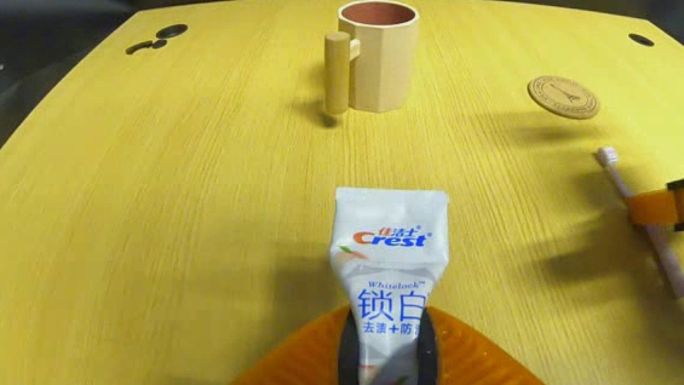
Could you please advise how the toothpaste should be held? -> Gently, without squeezing it hard
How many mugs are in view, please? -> One
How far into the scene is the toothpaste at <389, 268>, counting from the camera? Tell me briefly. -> Estimated at 139 millimeters.
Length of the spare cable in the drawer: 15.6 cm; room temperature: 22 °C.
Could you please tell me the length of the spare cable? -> 15.6 cm
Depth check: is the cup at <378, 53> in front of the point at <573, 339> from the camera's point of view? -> Nope
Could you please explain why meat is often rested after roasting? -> Resting helps the meat keep its juices when it is sliced.
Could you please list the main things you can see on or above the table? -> Toothpaste tube, mug, round coaster, toothbrush, orange grippers
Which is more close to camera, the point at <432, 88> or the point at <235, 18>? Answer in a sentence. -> I'd say the point at <432, 88>.
